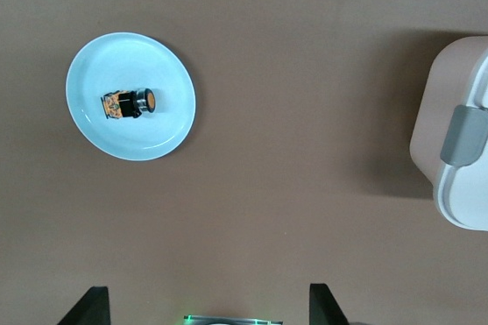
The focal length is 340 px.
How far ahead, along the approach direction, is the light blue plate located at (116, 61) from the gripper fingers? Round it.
Along where the gripper points, the separation between its tips and the light blue plate located at (116, 61) is 33 centimetres.
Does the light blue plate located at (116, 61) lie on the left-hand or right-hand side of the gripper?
Relative to my fingers, the light blue plate located at (116, 61) is on my left.
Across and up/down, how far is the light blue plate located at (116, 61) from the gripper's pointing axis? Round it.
To line the gripper up with the light blue plate located at (116, 61) in its own frame, it should move 15 centimetres to the left and 18 centimetres up.
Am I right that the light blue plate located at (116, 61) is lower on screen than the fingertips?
No.
